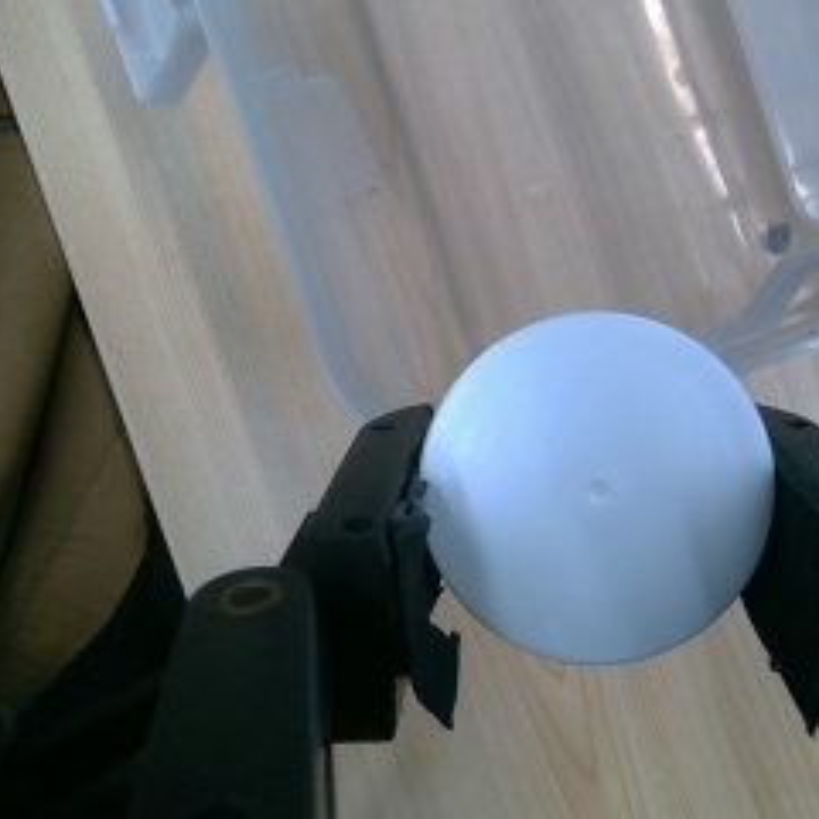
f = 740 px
Before I do anything, I need to know how wide the white ball is. In m, please. Number only. Answer: 0.035
How far does the white ball lie from the point of view of this shot in m? Number only. Answer: 0.072
